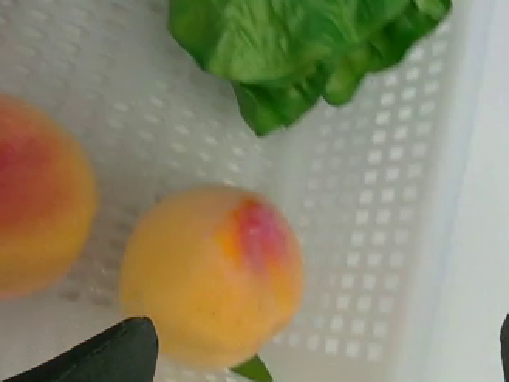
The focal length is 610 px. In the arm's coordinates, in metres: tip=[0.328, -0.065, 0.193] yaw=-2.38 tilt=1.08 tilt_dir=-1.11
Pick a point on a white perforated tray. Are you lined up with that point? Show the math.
White perforated tray: pixel (75, 40)
Spot straight below the gripper: (208, 334)
Error right in the picture ≈ -0.050 m
Error up in the picture ≈ 0.139 m
Picture right, in the arm's axes = (cos(yaw), sin(yaw)) = (cos(-2.38), sin(-2.38)) = (-0.724, -0.690)
Picture up, in the arm's axes = (-sin(yaw), cos(yaw)) = (0.690, -0.724)
Move = error right * picture right + error up * picture up = -0.050 * (-0.724, -0.690) + 0.139 * (0.690, -0.724) = (0.132, -0.066) m
Target = tip + move = (0.328, -0.065) + (0.132, -0.066) = (0.460, -0.131) m
Length of the move = sqrt(0.132^2 + (-0.066)^2) = 0.148 m
Lined up (within 0.02 m)? 0.148 >= 0.02, so no
